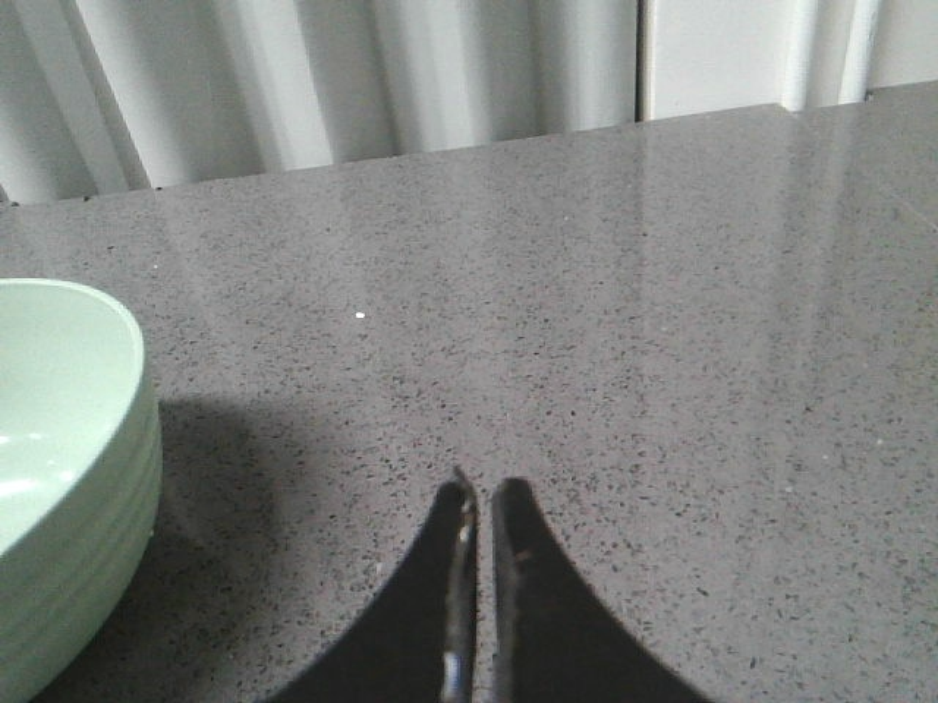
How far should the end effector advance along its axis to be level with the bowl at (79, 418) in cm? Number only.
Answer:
18.3
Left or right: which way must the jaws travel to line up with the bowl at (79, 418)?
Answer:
left
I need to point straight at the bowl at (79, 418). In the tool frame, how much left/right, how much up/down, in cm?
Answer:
left: 16.8, down: 7.1
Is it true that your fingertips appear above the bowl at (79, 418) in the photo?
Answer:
no
